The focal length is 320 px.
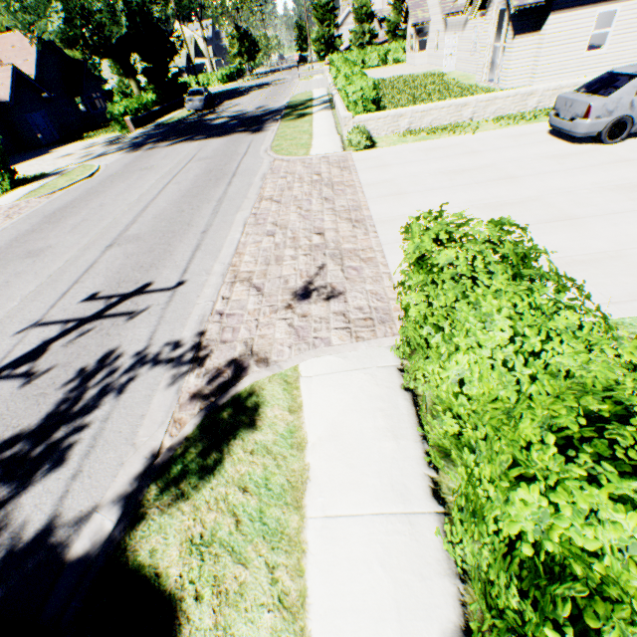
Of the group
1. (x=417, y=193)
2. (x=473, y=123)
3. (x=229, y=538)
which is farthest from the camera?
(x=473, y=123)

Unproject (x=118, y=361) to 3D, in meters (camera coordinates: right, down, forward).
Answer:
(-3.17, 0.69, 5.06)

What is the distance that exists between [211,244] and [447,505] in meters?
7.13

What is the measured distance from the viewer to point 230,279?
21.1 ft

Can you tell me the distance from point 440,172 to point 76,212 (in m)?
12.4

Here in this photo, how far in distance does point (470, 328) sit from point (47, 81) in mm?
43996

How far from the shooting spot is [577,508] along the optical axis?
4.20 ft

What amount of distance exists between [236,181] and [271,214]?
391 centimetres

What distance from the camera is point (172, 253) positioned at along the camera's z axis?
774 cm

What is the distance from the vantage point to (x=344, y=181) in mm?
9781

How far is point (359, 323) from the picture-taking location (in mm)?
4898

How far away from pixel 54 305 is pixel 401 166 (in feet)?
32.6

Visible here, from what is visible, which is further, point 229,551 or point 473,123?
point 473,123

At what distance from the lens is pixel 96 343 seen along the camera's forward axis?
5.49 metres

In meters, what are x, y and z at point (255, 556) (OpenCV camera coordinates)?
(-0.55, 2.08, 2.77)

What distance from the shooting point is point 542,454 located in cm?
149

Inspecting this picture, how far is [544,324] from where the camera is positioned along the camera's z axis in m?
2.25

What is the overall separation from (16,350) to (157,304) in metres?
2.49

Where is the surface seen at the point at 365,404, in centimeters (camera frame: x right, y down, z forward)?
(56, 101, 375)

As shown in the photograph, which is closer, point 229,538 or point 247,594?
point 247,594

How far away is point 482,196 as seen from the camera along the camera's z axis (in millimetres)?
7648

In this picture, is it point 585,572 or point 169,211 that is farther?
point 169,211

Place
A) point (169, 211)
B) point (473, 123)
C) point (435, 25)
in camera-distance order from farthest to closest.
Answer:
point (435, 25) → point (473, 123) → point (169, 211)
